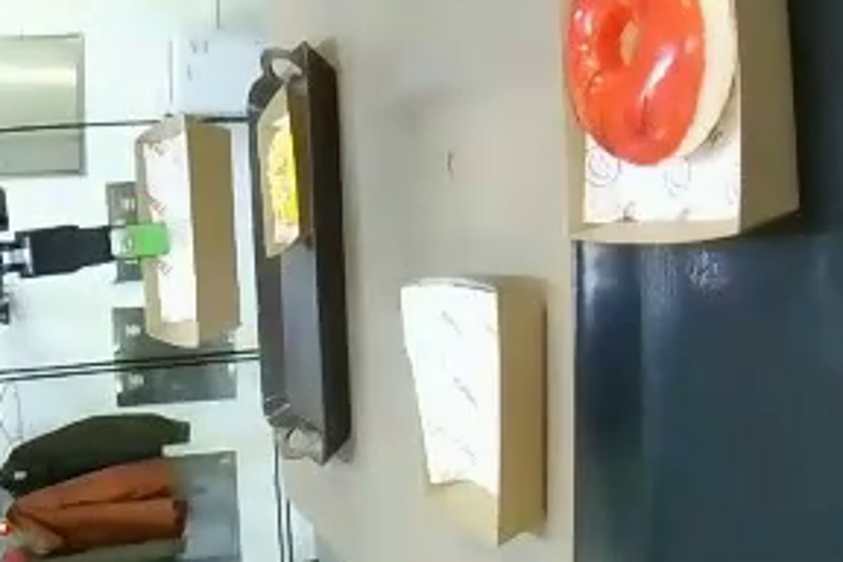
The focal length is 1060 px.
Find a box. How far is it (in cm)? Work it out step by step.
Pixel: (472, 329)
Endpoints: (474, 279), (474, 534)
Size in pixels = 534 - 279 = 255 px
Physical size ≈ 15.2 cm
Distance from the camera = focal length · physical size / size in pixels = 1060 · 15.2 / 255 = 63.2 cm
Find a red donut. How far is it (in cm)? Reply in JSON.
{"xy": [648, 27], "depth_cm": 36.0}
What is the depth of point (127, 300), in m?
4.409
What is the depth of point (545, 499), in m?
0.582
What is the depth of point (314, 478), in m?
1.116
